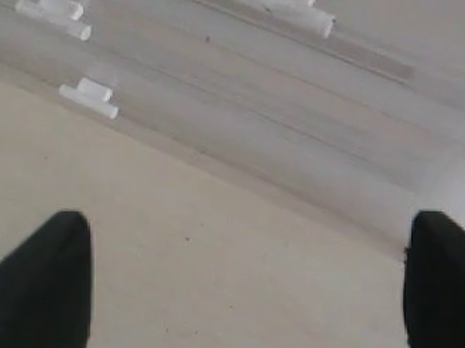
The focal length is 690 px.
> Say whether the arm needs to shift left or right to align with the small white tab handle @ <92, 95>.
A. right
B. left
B. left
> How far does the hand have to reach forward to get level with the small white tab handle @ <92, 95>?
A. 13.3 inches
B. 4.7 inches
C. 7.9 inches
C. 7.9 inches
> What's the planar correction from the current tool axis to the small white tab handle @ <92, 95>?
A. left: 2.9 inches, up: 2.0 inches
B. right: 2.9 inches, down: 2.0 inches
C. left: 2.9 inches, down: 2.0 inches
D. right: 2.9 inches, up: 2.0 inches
C. left: 2.9 inches, down: 2.0 inches
